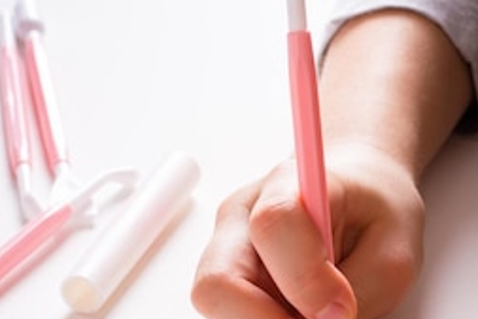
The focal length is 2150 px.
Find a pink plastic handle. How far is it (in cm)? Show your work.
Pixel: (308, 136)
Edges: (295, 31), (331, 261)
Size in the image = √((331 − 295)² + (261 − 31)²) = 233 px
Physical size ≈ 7.8 cm
Distance = focal length × physical size / size in the image = 2150 × 7.8 / 233 = 72.0 cm
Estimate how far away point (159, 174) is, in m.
0.891
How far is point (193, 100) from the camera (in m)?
0.971
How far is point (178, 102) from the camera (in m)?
0.967
